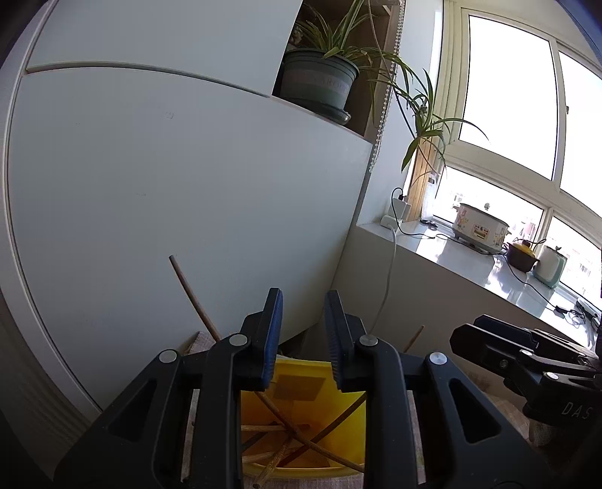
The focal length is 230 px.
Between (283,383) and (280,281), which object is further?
(280,281)

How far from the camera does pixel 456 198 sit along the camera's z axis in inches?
40.20

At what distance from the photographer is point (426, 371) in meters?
0.061

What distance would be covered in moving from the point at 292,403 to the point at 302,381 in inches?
1.89

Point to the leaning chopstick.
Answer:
(192,297)

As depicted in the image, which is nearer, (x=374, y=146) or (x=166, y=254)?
(x=166, y=254)

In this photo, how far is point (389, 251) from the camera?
1.657 feet

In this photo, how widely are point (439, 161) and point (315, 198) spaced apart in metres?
0.971

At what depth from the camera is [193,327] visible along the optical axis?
31.7cm

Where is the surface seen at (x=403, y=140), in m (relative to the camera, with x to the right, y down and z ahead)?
(0.292, -0.281, 0.585)

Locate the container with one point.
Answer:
(339, 410)

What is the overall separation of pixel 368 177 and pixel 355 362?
50.1cm

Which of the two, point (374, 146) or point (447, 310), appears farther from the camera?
point (374, 146)

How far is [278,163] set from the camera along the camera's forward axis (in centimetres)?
31.8

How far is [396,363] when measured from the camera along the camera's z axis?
0.064m

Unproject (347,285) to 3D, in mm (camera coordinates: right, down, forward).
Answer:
(116, 125, 587)

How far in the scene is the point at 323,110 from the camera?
1.140 feet

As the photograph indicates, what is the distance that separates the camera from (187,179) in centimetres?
23.0

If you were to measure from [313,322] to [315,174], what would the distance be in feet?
1.448
